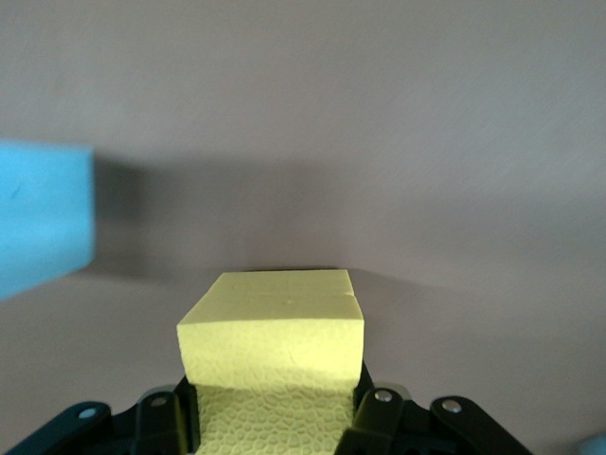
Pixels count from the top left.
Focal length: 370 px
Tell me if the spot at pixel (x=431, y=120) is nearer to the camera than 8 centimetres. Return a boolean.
False

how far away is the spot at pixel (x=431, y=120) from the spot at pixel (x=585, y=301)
Somewhere around 117 millimetres.

